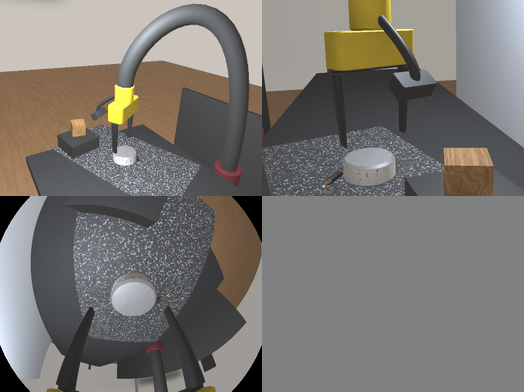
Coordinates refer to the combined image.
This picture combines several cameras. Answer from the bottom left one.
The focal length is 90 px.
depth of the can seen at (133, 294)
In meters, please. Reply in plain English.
From where the picture was taken, the can seen at (133, 294) is about 0.144 m away.
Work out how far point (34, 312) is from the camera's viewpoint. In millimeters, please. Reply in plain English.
Point (34, 312) lies at roughly 353 mm from the camera.
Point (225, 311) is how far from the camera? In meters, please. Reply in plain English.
The camera is separated from point (225, 311) by 0.272 m.
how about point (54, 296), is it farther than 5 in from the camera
Yes
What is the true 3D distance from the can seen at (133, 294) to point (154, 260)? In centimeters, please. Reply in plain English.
The vector from the can seen at (133, 294) to point (154, 260) has a length of 7.3 cm.
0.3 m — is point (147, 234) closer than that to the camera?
Yes
